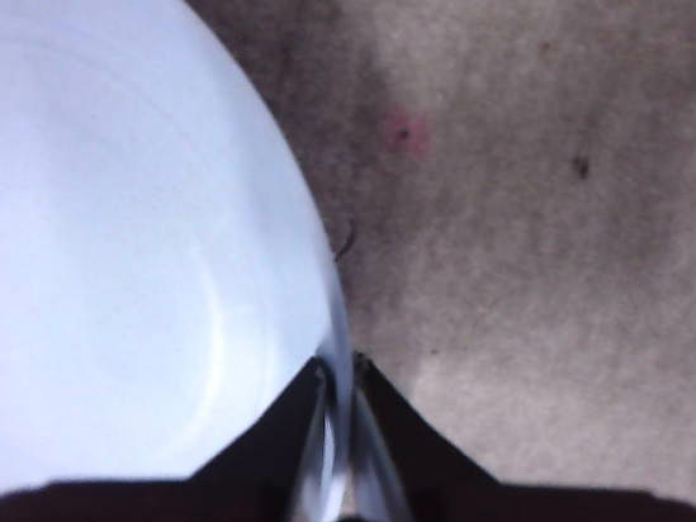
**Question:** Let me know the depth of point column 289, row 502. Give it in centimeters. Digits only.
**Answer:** 7.6

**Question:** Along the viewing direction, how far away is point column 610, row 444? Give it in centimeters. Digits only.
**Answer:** 13.7

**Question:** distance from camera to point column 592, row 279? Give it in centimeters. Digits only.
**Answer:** 12.7

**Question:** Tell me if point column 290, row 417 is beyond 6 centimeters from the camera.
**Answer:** yes

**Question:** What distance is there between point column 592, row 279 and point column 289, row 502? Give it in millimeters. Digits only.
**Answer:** 85

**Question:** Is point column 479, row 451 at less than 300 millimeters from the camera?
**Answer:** yes

